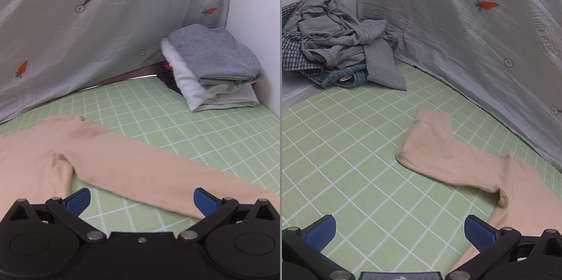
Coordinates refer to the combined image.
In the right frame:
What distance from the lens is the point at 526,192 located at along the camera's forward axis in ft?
1.348

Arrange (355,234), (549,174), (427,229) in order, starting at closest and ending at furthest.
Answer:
1. (355,234)
2. (427,229)
3. (549,174)

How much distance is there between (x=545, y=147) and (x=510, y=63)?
27.3 cm

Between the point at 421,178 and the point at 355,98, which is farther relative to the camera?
the point at 355,98

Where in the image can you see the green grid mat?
[313,156]

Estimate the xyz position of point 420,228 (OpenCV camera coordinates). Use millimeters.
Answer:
(-1, 130, 278)

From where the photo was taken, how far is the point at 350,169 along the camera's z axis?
0.313m

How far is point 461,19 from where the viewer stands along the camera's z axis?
0.527 m

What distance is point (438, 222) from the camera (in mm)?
294

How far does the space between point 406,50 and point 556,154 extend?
61.4 cm

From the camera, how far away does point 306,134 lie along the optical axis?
1.089 feet

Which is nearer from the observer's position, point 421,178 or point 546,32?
point 421,178

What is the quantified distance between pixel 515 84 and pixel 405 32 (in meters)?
0.418

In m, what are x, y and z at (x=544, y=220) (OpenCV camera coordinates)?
(0.282, 0.167, 0.370)

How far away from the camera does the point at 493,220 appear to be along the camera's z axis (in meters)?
0.323

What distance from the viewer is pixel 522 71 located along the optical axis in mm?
516

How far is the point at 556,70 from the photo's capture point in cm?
43.8

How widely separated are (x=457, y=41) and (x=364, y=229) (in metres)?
0.584
